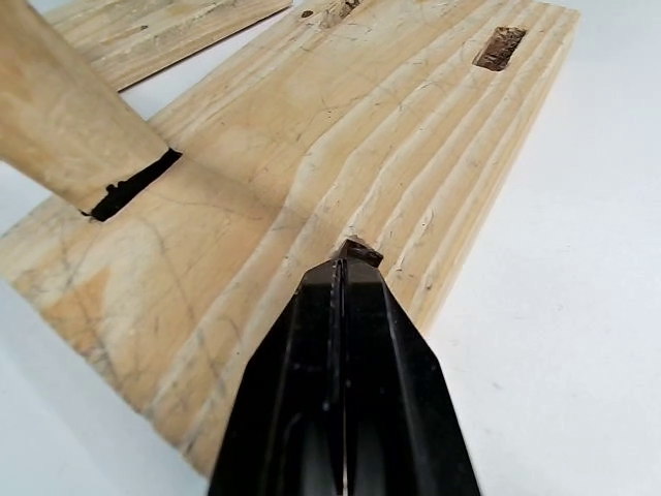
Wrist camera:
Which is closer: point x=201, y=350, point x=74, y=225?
Point x=201, y=350.

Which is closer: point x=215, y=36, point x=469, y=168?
Point x=469, y=168.

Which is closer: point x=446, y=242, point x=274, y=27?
Point x=446, y=242.

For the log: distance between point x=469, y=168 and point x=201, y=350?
About 11.8 cm.

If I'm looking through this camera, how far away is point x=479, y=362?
About 10.6 cm.

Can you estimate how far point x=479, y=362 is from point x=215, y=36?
About 23.1 cm.

